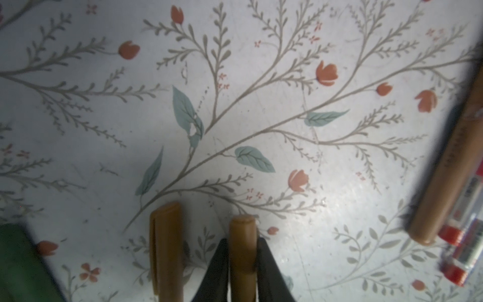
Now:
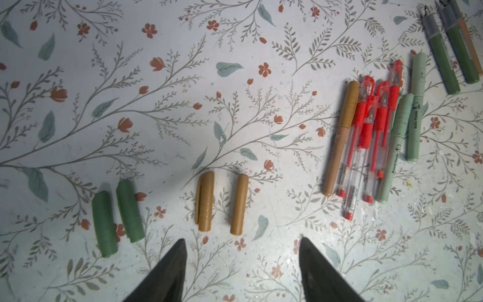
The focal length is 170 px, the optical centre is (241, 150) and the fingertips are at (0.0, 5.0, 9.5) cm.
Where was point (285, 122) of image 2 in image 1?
[343, 82]
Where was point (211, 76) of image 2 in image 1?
out of view
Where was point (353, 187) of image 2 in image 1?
[481, 223]
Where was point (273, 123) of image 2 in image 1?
[314, 85]
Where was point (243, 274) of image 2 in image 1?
out of view
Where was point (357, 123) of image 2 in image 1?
out of view
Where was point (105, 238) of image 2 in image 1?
out of view
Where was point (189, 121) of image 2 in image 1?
[114, 90]
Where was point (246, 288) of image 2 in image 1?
out of view
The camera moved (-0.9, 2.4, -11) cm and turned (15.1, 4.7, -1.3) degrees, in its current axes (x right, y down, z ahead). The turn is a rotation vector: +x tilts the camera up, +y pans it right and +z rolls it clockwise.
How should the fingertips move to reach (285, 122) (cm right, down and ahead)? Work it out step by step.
Match in image 1: (343, 82)
Lens distortion: small
With the camera's turn undone = (343, 82) rotated by (-15.1, -4.7, 1.3) degrees = (320, 134)
Shift in x = 320 - 285 = 35 px
Pixels from centre = 320 - 241 = 79 px
Depth = (focal length * move right - pixels from centre * move ahead) / shift = (170 * (-0.9) - 79 * (-11)) / 35 = (-153 - (-869)) / 35 = 716 / 35 = 20.5 cm
Right of the camera ~ 5.4 cm
Down from the camera ~ -3.2 cm
From the fingertips = (right, down, depth) - fingertips = (5.4, -3.2, 20.5) - (0.0, 5.0, 9.5) = (5.4, -8.2, 11.0) cm
Would closing now pinch that exact spot? no
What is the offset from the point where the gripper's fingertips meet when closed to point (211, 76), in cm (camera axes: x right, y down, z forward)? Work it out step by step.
Match in image 1: out of view, so can't triangulate
Depth ~ 20.0 cm
Right of the camera ~ -3.5 cm
Down from the camera ~ -8.2 cm
From the fingertips = (right, down, depth) - fingertips = (-3.5, -8.2, 20.0) - (0.0, 5.0, 9.5) = (-3.5, -13.2, 10.5) cm
Would closing now pinch that exact spot? no
